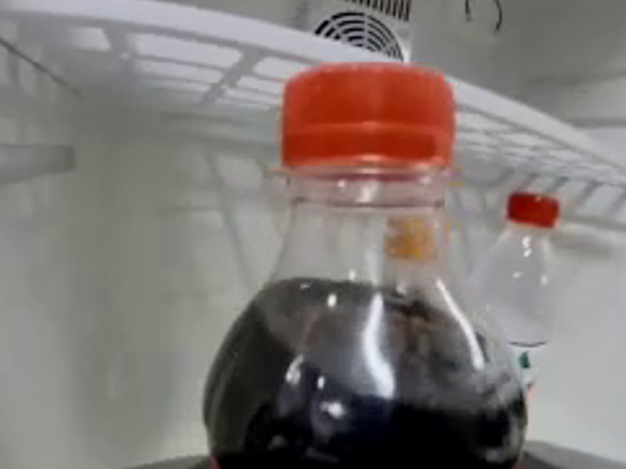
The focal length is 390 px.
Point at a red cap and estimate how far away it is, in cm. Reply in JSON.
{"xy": [340, 110], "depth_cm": 6.7}
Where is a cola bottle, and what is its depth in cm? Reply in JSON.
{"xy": [363, 400], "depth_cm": 6.2}
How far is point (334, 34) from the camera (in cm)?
25.1
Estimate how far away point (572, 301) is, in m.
0.29
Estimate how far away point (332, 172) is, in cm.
7.0
